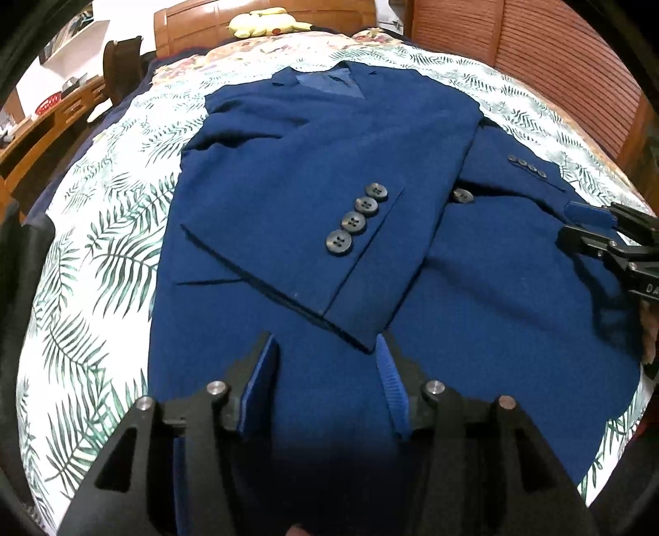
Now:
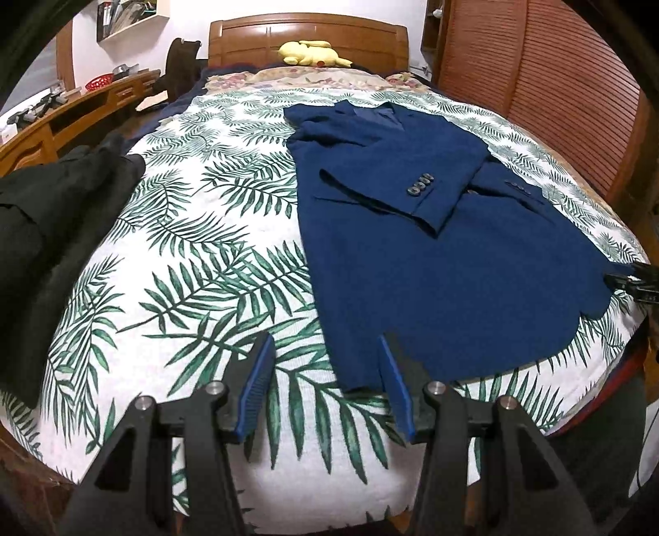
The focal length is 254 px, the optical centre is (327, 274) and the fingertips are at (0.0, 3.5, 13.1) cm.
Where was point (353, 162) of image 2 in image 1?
[239, 189]
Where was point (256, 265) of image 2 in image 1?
[115, 415]
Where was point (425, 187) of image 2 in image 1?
[366, 224]
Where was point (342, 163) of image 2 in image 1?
[221, 196]
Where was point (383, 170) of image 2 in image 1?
[284, 202]
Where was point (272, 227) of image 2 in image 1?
[128, 341]
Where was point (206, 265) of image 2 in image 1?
[79, 406]
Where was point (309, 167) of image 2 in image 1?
[180, 211]
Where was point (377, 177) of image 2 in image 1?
[272, 222]
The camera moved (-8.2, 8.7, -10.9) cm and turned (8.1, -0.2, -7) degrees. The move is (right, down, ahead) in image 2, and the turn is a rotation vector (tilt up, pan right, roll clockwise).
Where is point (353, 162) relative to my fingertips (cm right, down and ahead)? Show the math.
In image 1: (239, 189)
Lens distortion: small
Corrected for the turn = (239, 189) rotated by (-8.1, 0.2, 7) degrees = (252, 218)
Parallax in x = 252 - 353 = -101 px
Pixels from centre = 252 - 327 = -75 px
Depth = (focal length * move right - pixels from centre * move ahead) / parallax = (254 * (-8.2) - (-75) * (-10.9)) / (-101) = (-2082.8 - 817.5) / (-101) = -2900.3 / (-101) = 28.7 cm
Right of the camera ≈ 3.2 cm
Down from the camera ≈ -13.6 cm
Offset = (right, down, depth) - fingertips = (3.2, -13.6, 28.7) - (0.0, 3.5, 13.1) = (3.2, -17.1, 15.6) cm
Between the fingers? no
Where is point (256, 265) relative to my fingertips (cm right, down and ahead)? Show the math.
In image 1: (115, 415)
Lens distortion: too large to triangulate
Depth by eye ≈ 19.0 cm
Right of the camera = (x - centre x) * depth / focal length = (256 - 327) * 19.0 / 254 = -5.3 cm
Down from the camera = (y - centre y) * depth / focal length = (265 - 274) * 19.0 / 254 = -0.7 cm
Offset = (right, down, depth) - fingertips = (-5.3, -0.7, 19.0) - (0.0, 3.5, 13.1) = (-5.3, -4.2, 5.9) cm
Between the fingers? no
